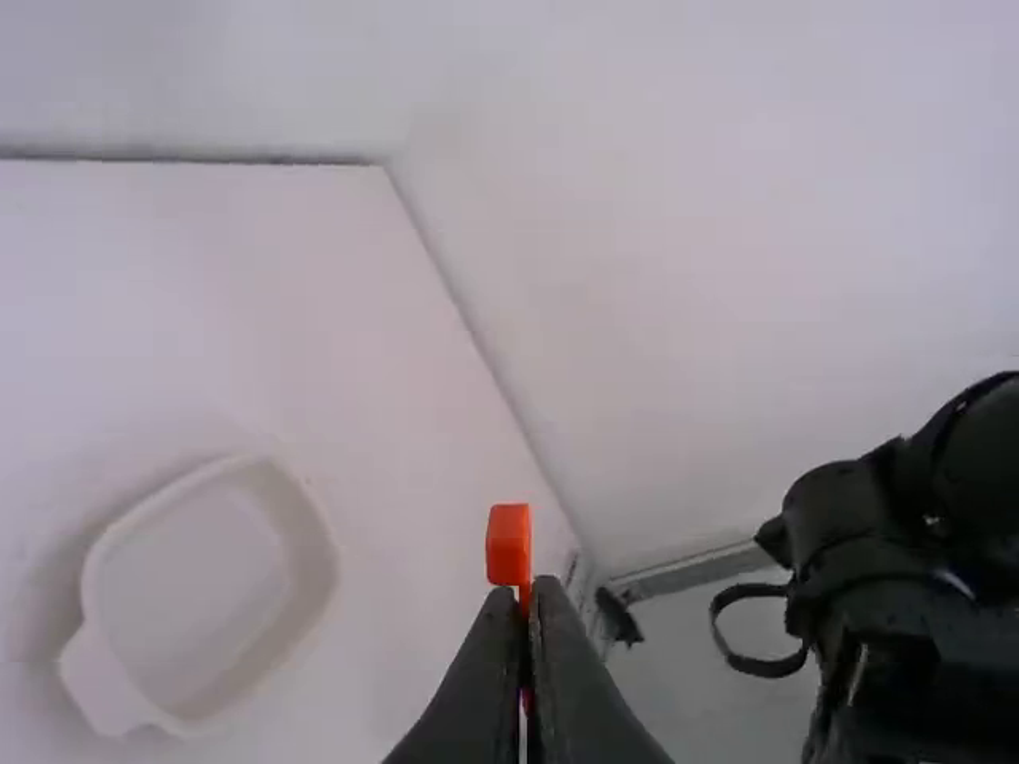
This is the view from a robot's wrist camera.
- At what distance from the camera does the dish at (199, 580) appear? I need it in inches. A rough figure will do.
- It's roughly 17 in from the lens.
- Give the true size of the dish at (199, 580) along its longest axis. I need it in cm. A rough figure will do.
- It measures roughly 21 cm.
